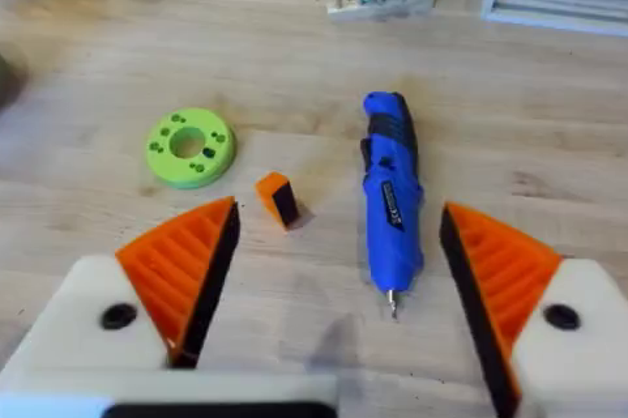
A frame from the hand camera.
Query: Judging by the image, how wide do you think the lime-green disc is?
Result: 8.7 cm
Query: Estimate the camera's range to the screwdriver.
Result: 46.0 cm
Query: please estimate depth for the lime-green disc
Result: 50.8 cm
